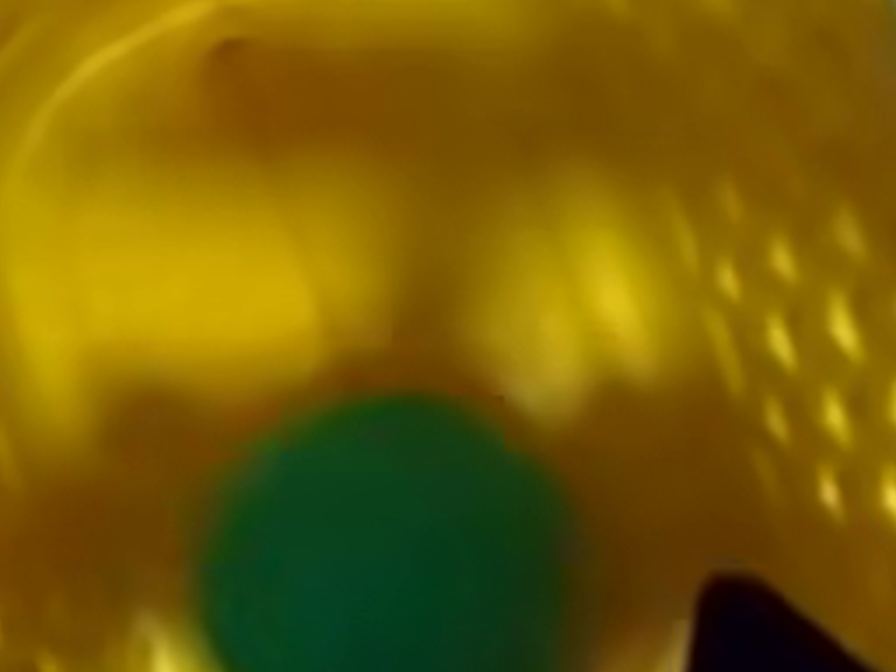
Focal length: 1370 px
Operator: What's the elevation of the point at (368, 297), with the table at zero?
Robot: 0.0 centimeters
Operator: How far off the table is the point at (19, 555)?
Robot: 2.0 centimeters
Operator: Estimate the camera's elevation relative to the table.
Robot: 26.8 centimeters
